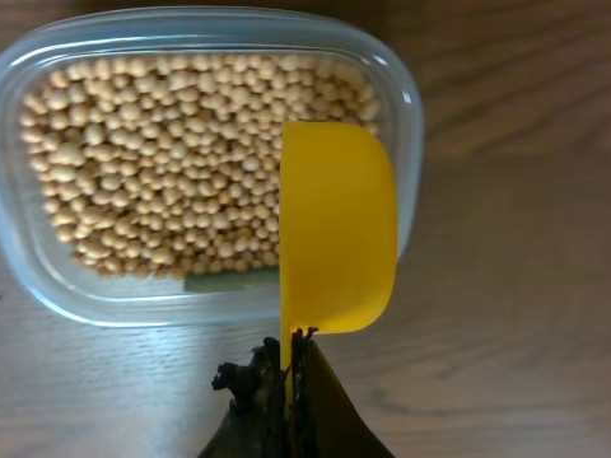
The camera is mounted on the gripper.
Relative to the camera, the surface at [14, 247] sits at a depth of 148 millimetres.
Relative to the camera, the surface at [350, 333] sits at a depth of 294 millimetres.
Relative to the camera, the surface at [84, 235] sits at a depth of 165 millimetres.
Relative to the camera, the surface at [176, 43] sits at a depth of 137 millimetres.
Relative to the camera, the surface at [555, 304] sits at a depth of 323 millimetres.
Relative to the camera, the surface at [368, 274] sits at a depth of 103 millimetres.
